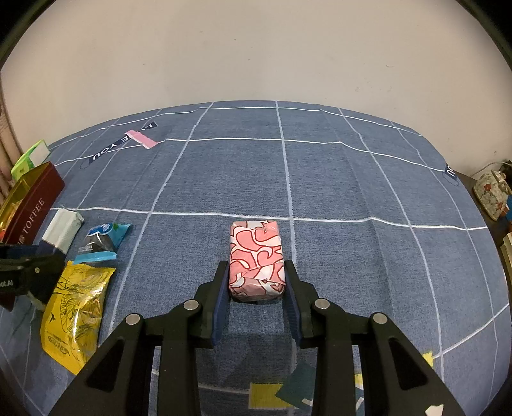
Which edge should a side-to-side scan start from, left or right, if the pink patterned pack is meant to come ahead of the blue wrapper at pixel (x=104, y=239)?
A) right
B) left
A)
If the photo were rotated 180 degrees, would the pink patterned pack be to the left or right of the blue wrapper?
A) right
B) left
B)
